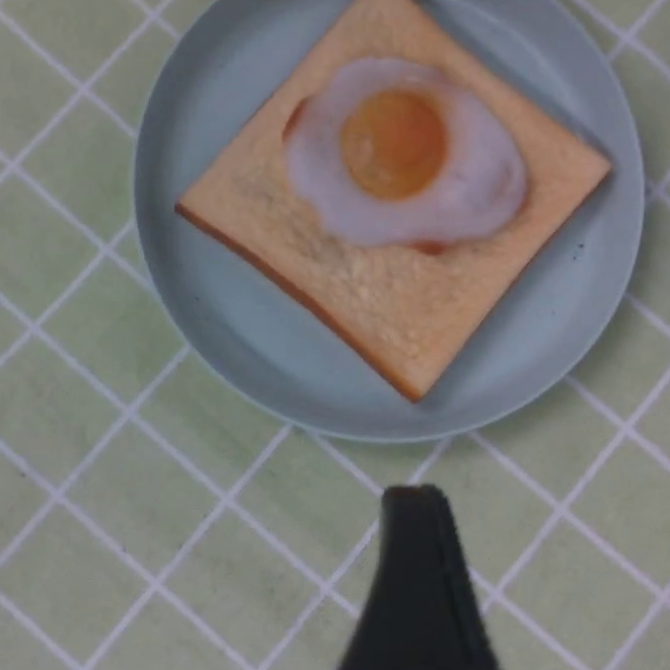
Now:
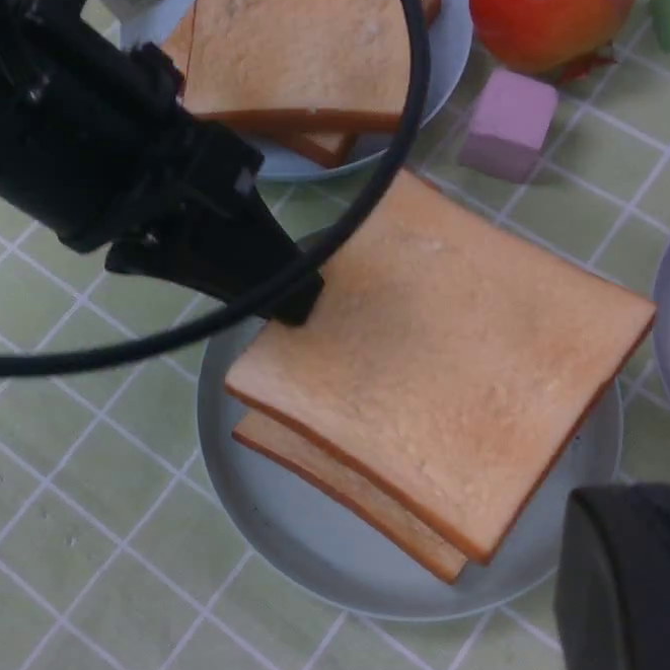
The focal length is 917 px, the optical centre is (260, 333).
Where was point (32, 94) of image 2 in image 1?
moved
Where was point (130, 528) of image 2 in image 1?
[42, 309]
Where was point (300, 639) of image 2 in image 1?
[237, 449]
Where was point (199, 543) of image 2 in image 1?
[126, 333]
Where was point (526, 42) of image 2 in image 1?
out of view
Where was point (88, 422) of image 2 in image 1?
out of view
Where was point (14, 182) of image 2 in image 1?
moved
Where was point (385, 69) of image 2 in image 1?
out of view
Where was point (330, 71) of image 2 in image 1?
out of view
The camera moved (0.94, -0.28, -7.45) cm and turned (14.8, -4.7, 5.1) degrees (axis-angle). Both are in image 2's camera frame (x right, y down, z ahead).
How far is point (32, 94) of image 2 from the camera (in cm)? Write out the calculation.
Same point in image 1: it moved, so can't triangulate
Estimated depth ≈ 27.5 cm
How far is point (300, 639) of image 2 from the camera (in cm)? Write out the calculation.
Same point in image 1: (237, 449)
Lens distortion: small
Without the rotation = (237, 449) rotated by (-14.8, 4.7, -5.1) degrees = (336, 702)
Disparity in y = 702 − 639 = 63 px
Pixels from centre = 702 − 333 = 369 px
Depth = (focal length × move down − pixels from centre × move ahead) ÷ disparity = (917 × (-0.28) − 369 × (-7.45)) ÷ 63 = (-256.76 − (-2749.05)) ÷ 63 = 2492.29 ÷ 63 = 39.6 cm
